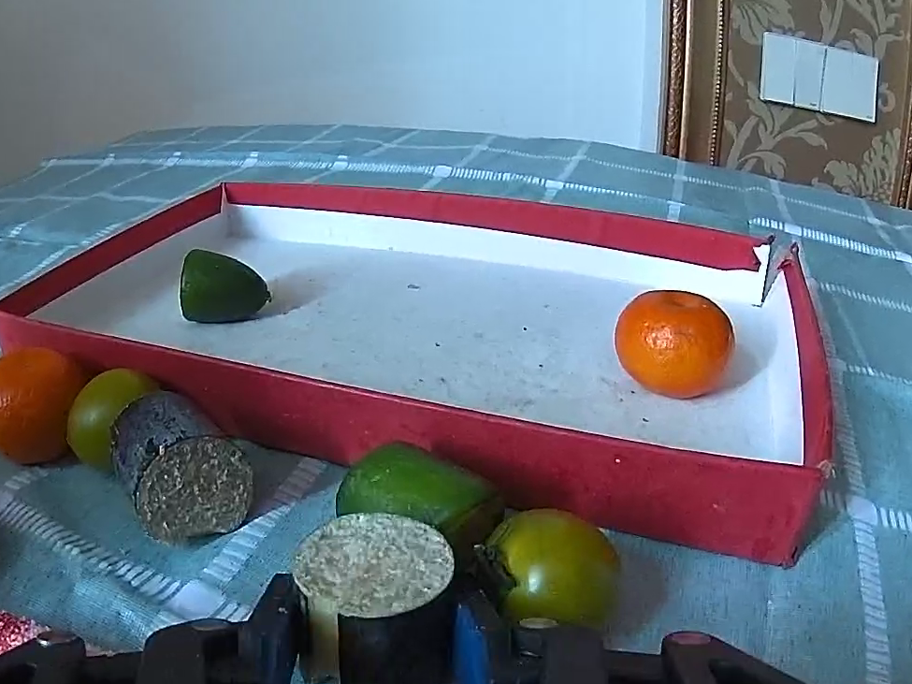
Using depth, how far is the red tray at 443,323 from the small orange at 672,340? In cm, please. 10.2 cm
Which one is closer up, the small orange at 672,340 or the red tray at 443,323? The small orange
need width of the cut green fruit at 220,289
In cm, please. 3.8 cm
Camera-to-cut green fruit at 220,289 range? In cm, please. 29.3 cm
